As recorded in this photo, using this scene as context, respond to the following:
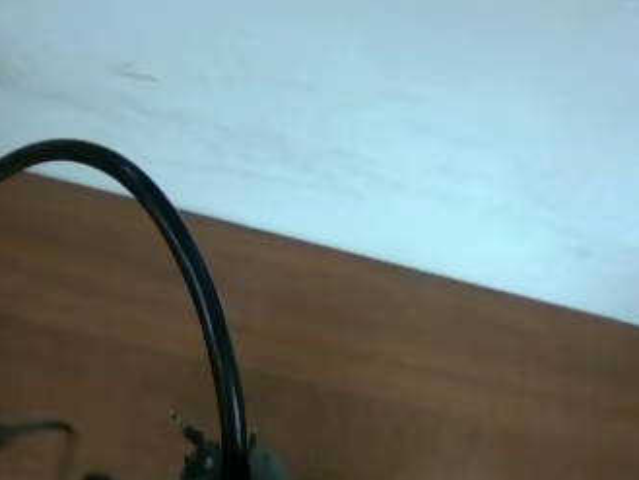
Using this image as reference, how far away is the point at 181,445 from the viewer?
20.85 inches

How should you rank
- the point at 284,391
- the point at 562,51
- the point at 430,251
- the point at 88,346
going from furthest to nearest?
the point at 430,251 > the point at 284,391 > the point at 88,346 > the point at 562,51

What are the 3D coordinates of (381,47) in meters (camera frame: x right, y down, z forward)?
(0.042, -0.135, 0.455)

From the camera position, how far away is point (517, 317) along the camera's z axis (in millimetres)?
719

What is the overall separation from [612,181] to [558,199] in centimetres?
4.5

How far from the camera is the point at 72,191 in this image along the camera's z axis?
61.5 centimetres

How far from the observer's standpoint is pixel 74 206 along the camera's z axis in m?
0.607

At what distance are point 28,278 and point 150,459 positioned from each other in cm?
20.0

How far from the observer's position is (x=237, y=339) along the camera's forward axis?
0.595 meters

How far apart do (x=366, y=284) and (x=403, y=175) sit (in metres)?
0.147

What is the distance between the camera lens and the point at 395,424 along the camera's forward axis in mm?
607

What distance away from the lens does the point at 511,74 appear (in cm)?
47.0

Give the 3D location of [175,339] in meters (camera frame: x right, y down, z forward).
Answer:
(-0.134, 0.092, 0.574)

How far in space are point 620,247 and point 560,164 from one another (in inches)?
5.89

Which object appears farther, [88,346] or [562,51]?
[88,346]

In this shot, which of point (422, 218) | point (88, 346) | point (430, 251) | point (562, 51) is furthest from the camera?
point (430, 251)

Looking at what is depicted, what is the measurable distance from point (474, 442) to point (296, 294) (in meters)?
0.224

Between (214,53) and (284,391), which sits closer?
(214,53)

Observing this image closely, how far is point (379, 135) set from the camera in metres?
0.532

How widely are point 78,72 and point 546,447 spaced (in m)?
0.562

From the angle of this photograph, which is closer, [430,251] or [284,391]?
[284,391]

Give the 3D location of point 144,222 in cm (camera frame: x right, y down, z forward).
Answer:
(-17.8, -1.8, 62.4)

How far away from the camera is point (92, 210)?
24.05 inches
